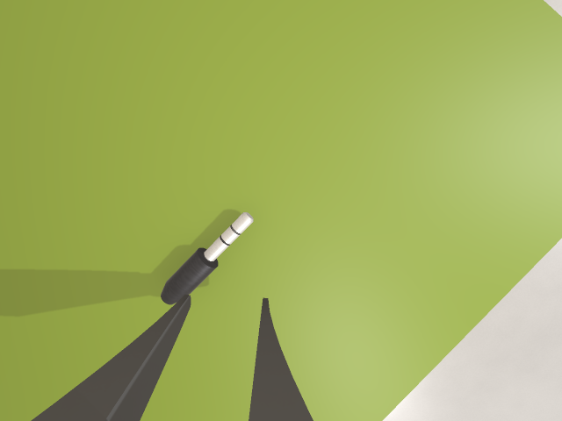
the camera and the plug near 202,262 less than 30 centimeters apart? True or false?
true
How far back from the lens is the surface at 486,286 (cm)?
14.9 centimeters
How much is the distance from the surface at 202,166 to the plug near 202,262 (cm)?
4.5 centimeters
